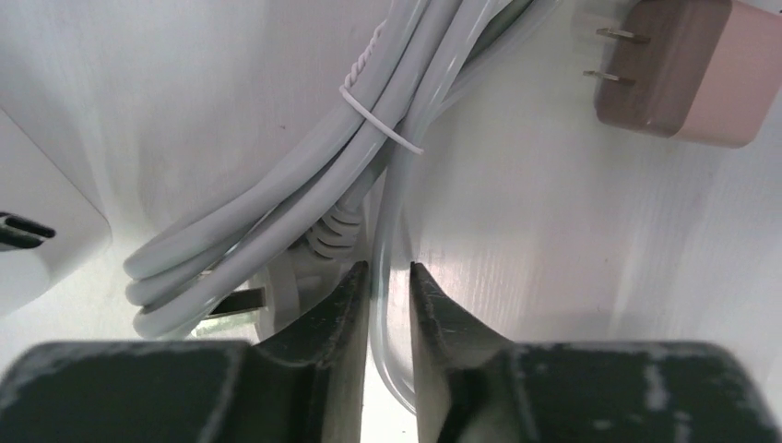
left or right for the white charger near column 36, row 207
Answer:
left
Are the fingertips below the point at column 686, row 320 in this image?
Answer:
no
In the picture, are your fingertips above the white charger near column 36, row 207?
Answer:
no
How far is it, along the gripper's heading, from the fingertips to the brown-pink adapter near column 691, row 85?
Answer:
1 inch
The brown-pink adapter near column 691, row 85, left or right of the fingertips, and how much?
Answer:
4 inches to the right
